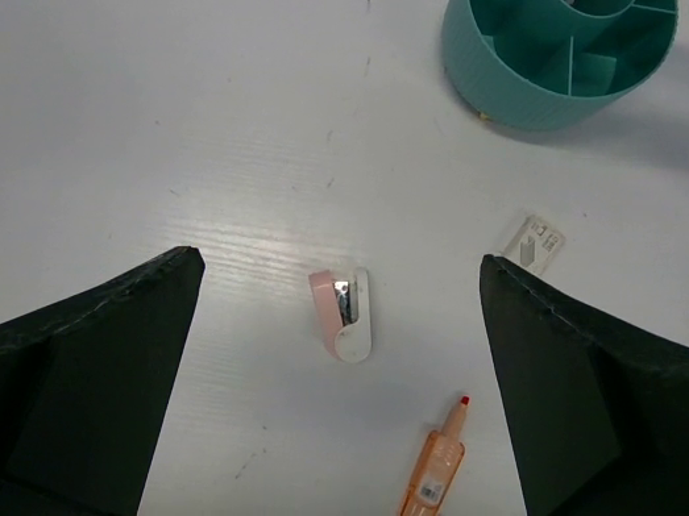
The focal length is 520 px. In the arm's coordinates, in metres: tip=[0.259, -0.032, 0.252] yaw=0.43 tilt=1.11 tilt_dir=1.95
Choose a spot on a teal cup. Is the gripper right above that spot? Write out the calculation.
Teal cup: pixel (535, 61)
Going straight down, the gripper lands at: (314, 297)
Gap right in the picture: about 0.154 m
Gap up in the picture: about 0.171 m
Picture right, in the arm's axes = (cos(yaw), sin(yaw)) = (cos(0.43), sin(0.43)) = (0.909, 0.417)
Picture up, in the arm's axes = (-sin(yaw), cos(yaw)) = (-0.417, 0.909)
Move = gap right * picture right + gap up * picture up = 0.154 * (0.909, 0.417) + 0.171 * (-0.417, 0.909) = (0.069, 0.220) m
New position = tip + move = (0.259, -0.032) + (0.069, 0.220) = (0.328, 0.188) m
Length of the move = sqrt(0.069^2 + 0.220^2) = 0.231 m
Lined up (within 0.02 m)? 0.231 >= 0.02, so no
